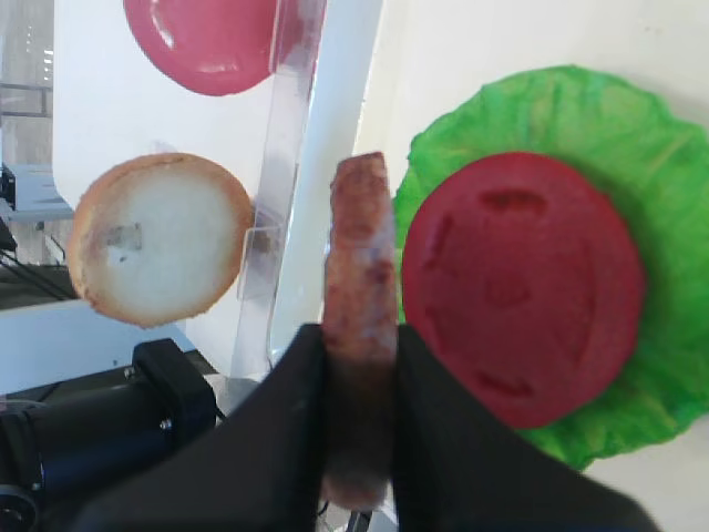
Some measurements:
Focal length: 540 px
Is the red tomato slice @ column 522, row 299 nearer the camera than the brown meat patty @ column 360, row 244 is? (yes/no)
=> No
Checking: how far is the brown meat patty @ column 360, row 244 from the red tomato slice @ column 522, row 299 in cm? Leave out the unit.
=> 7.7
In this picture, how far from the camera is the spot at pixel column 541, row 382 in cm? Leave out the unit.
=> 15.9
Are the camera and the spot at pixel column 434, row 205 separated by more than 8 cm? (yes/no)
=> Yes
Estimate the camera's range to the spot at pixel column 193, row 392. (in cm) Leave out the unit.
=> 42.3
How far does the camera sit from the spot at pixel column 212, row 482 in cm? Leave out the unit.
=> 6.2
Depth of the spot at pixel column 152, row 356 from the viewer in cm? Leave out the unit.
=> 45.8
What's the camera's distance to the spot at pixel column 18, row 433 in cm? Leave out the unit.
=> 37.5
